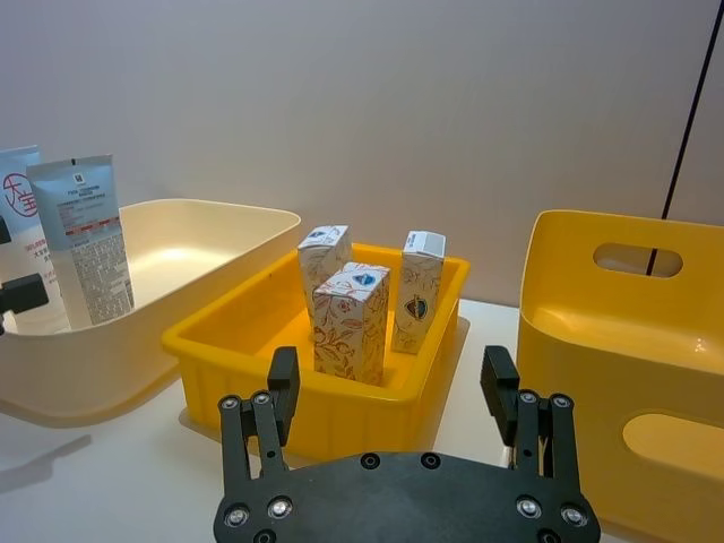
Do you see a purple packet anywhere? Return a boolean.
false
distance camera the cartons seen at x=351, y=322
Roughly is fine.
Looks like 29 centimeters.
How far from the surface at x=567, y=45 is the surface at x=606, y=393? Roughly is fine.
~34 centimeters
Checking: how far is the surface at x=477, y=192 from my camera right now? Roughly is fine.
49 centimeters or so.
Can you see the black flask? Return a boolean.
false
